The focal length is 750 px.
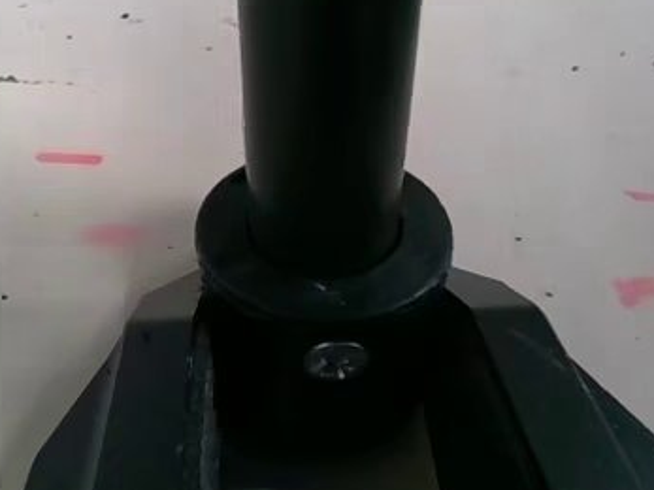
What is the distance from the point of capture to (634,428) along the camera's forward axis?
0.225 ft

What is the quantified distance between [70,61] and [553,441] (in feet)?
0.353

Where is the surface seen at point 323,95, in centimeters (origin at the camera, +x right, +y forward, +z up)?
(0.0, 6.5, 1.3)

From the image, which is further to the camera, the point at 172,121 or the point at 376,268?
the point at 172,121

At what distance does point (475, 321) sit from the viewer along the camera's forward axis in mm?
75

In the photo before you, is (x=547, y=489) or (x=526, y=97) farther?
(x=526, y=97)

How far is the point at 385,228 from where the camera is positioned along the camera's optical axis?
0.252ft

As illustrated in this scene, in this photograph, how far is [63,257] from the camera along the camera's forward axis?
10.4 centimetres

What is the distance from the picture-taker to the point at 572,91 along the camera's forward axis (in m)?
0.142

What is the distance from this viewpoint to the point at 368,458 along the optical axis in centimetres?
9.0

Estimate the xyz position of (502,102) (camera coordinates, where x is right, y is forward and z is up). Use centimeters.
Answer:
(3.1, 13.7, 2.6)

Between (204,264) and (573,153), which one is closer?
(204,264)

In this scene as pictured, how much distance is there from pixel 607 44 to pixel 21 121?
0.114 m

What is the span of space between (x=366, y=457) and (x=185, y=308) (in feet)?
0.097

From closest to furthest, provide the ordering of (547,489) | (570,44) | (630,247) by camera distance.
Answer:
(547,489)
(630,247)
(570,44)

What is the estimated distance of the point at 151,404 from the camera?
0.212 ft

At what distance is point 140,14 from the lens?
5.68 inches

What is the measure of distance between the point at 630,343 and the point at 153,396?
69 millimetres

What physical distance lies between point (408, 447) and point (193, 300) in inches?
1.29

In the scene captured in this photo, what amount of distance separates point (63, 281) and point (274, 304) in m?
0.042

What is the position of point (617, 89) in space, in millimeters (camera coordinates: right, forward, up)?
(53, 144, 29)

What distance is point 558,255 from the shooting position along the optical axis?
0.378ft

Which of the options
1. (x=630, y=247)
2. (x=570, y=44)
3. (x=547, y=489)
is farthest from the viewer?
(x=570, y=44)
